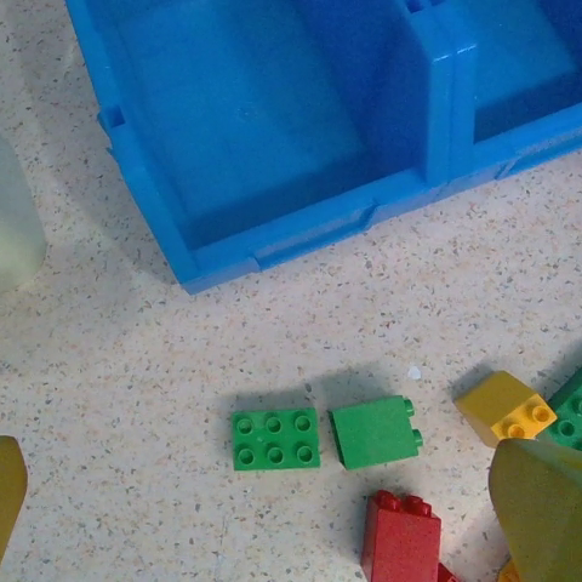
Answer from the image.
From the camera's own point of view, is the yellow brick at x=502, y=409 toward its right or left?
Right.

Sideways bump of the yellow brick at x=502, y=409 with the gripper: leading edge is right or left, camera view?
Right.

